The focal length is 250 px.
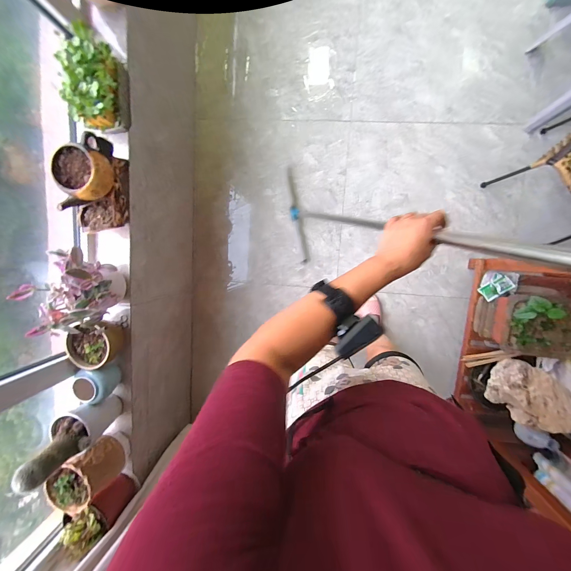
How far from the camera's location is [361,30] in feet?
3.750

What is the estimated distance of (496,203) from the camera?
1.166m

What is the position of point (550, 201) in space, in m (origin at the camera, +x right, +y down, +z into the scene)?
(1.198, -0.382, 1.138)

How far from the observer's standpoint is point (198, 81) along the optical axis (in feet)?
4.014

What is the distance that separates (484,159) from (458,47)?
506 millimetres

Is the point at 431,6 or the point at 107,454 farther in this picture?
the point at 431,6

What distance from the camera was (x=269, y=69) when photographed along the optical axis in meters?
1.183

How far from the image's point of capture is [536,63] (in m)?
1.085

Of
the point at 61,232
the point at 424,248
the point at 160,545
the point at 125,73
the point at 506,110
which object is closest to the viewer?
the point at 160,545

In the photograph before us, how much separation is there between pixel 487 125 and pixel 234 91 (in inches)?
45.92

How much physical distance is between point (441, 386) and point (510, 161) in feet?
3.496

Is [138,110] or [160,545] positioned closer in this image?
[160,545]

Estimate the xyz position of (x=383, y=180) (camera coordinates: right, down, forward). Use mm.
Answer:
(471, -504, 1202)

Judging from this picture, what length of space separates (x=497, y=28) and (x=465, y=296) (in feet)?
3.816

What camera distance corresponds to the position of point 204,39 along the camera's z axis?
1.178m

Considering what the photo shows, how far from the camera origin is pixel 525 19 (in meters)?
1.063

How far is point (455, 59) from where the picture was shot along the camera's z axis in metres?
1.126

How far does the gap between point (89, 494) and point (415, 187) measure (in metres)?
1.698

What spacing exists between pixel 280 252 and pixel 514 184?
1.102 m

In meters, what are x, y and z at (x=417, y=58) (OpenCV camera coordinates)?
(0.607, -1.044, 1.154)

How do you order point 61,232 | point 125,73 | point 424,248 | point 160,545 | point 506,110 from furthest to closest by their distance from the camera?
point 506,110 → point 61,232 → point 125,73 → point 424,248 → point 160,545

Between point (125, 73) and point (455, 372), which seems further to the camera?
point (455, 372)

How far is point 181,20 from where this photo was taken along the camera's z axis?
3.488 ft
